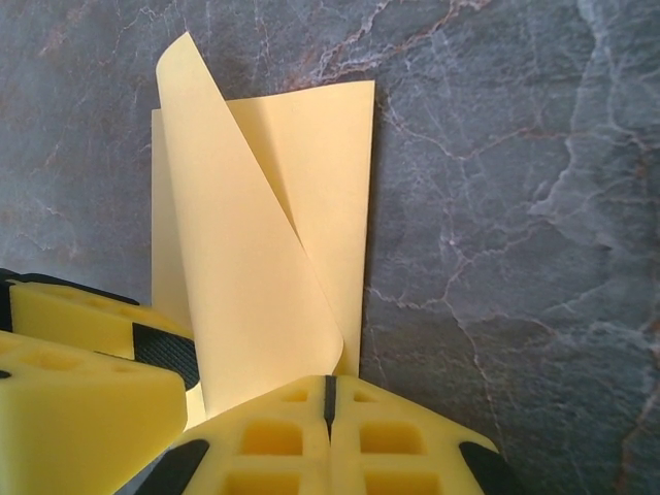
the spot at (397, 390) camera range = 8.6 cm
the spot at (153, 129) camera range = 14.0 cm
the spot at (34, 195) camera range = 22.7 cm
the spot at (373, 388) camera range = 8.3 cm
the spot at (348, 145) camera range = 8.8 cm
the spot at (517, 413) camera range = 7.1 cm
the spot at (397, 390) to the spot at (153, 129) dist = 11.8 cm
measured depth of the spot at (235, 162) = 10.5 cm
